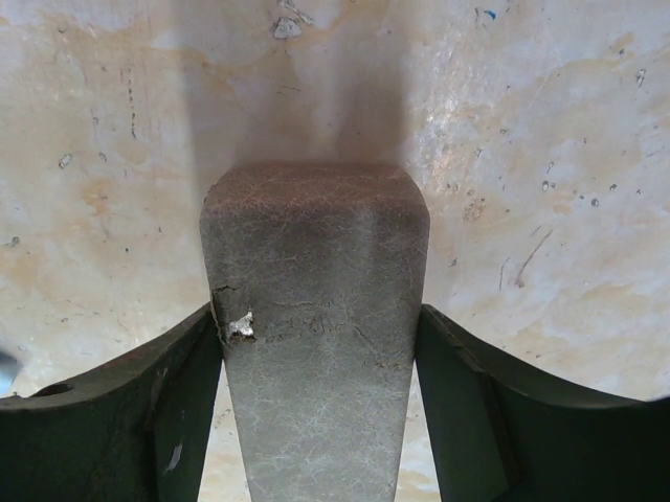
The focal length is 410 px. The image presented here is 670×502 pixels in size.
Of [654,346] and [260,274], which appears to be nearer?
[260,274]

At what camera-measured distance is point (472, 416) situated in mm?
87

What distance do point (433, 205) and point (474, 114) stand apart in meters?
0.033

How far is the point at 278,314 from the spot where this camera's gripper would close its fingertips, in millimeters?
31

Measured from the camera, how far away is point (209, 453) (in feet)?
0.716

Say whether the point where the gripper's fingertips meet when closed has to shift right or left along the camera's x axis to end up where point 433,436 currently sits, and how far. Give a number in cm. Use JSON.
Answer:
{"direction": "right", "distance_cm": 3.2}

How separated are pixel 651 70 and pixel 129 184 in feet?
0.569

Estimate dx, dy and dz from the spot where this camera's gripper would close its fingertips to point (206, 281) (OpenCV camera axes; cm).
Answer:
(-4.7, -0.9, 1.3)

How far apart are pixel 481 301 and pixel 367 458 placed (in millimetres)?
77

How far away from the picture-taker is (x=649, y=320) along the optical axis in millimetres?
177

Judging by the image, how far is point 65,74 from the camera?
12.3cm

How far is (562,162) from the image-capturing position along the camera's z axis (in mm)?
140

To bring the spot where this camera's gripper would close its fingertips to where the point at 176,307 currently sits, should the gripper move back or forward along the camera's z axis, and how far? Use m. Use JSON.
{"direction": "forward", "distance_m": 0.020}

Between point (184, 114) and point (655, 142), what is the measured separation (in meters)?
0.157

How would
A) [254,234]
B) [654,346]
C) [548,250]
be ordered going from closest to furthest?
[254,234]
[548,250]
[654,346]

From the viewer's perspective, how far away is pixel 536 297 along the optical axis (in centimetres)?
16.9

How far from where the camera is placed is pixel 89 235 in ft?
0.495

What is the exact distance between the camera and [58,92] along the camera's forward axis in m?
0.126

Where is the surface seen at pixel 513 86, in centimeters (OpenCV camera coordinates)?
(5.6, -5.3, 12.7)

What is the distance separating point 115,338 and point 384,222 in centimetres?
13.5

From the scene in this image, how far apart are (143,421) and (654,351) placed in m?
0.214

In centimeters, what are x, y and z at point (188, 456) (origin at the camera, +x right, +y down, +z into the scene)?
(-3.5, 4.9, 9.9)

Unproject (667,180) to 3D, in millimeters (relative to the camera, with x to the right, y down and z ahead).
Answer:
(118, -26, 144)

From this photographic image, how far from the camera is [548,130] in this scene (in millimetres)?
135

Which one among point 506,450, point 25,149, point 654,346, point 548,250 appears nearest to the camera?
point 506,450

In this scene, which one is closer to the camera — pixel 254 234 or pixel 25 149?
pixel 254 234
